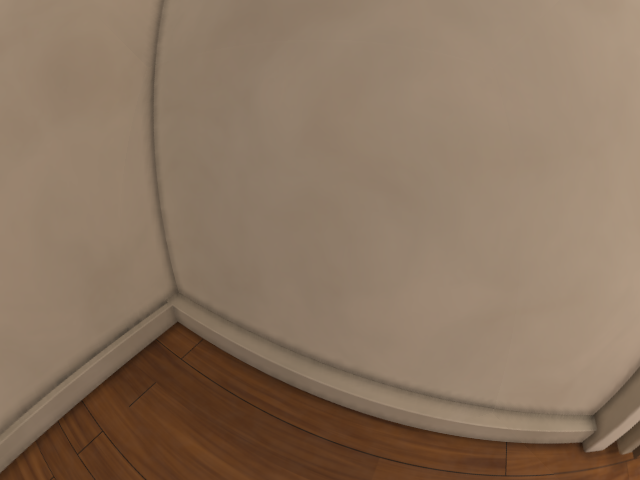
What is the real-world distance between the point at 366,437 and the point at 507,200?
2.198 feet

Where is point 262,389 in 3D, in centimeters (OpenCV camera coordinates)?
(-17.5, 45.5, 67.2)

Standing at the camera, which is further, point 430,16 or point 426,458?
point 426,458

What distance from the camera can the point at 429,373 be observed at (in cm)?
55.5

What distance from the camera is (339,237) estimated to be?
51.3cm

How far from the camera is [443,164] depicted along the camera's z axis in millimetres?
378

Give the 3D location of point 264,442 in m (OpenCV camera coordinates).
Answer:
(-0.147, 0.535, 0.515)

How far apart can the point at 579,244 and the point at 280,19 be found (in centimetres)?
72.8

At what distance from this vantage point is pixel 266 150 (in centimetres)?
50.3

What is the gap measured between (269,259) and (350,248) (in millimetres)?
214

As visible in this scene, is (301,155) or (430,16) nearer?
(430,16)

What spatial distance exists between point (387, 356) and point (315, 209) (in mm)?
407

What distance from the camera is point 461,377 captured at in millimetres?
520

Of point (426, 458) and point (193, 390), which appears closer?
point (426, 458)

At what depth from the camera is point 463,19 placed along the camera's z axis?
0.846ft

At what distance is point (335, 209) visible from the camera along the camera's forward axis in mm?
493

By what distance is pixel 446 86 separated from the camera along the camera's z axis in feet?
1.064

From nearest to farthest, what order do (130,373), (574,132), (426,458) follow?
1. (574,132)
2. (426,458)
3. (130,373)

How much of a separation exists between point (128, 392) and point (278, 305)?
0.593m

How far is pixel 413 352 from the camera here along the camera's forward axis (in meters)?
0.549

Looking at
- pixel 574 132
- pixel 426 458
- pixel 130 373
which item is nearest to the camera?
pixel 574 132

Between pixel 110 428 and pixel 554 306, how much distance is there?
117.3cm

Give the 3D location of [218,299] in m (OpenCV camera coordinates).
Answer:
(-0.336, 0.197, 0.784)
